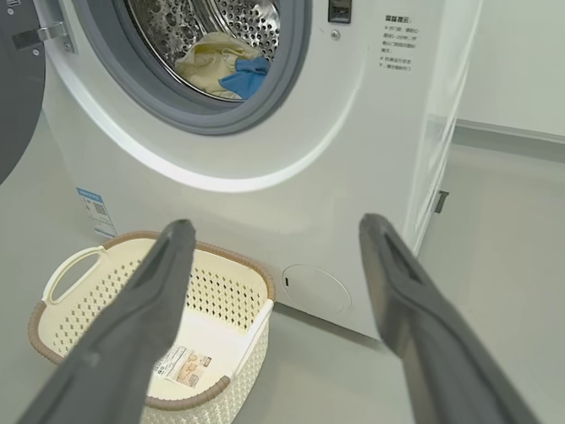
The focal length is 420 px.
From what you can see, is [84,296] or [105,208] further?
[105,208]

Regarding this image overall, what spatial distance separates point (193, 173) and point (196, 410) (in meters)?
0.309

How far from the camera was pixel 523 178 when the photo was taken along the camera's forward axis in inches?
37.67

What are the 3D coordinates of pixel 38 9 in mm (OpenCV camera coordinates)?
(-318, -263, 517)

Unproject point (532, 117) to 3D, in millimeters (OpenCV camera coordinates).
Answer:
(580, -219, 958)

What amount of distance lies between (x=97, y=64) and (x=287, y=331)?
1.585 feet

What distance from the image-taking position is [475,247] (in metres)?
0.797

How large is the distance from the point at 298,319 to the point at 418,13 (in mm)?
491

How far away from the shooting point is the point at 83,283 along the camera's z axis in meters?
0.606

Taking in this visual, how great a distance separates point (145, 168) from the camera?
0.626m

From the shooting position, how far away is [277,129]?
1.630ft

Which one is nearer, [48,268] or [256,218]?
[256,218]

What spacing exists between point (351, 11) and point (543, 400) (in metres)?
0.555

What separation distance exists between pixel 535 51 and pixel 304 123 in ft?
2.292

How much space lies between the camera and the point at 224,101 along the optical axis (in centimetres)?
60.7

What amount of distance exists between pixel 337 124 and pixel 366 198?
0.092 metres

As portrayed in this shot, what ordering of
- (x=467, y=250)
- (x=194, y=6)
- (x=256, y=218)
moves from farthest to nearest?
1. (x=467, y=250)
2. (x=194, y=6)
3. (x=256, y=218)

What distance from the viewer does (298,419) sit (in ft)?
1.866

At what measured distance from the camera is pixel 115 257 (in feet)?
2.126

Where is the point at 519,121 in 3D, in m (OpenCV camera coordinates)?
(0.558, -0.212, 0.973)

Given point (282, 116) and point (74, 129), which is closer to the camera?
point (282, 116)

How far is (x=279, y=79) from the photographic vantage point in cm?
44.7

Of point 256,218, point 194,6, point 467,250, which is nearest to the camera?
point 256,218
